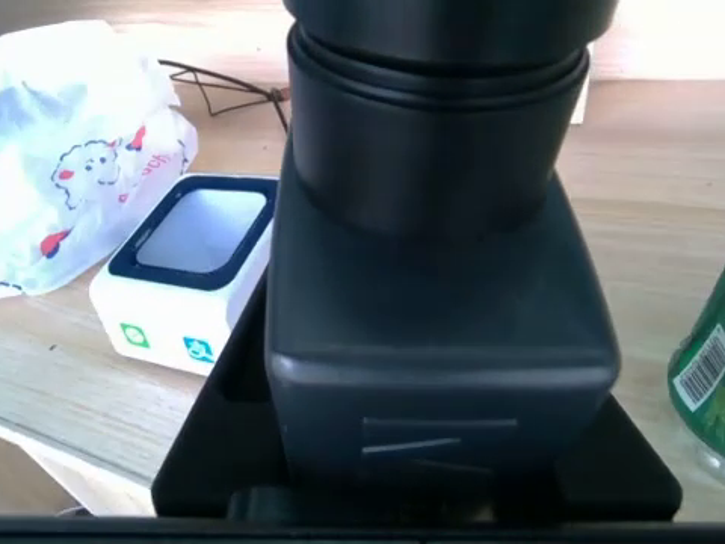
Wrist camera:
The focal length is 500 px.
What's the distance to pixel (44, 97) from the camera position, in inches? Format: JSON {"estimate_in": 20.4}
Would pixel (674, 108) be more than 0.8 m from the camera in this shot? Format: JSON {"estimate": false}
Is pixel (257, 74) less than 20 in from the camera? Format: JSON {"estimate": false}
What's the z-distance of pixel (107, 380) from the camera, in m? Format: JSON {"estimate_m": 0.294}
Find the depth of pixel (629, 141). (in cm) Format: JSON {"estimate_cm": 40.2}
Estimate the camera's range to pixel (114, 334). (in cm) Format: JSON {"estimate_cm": 28.4}
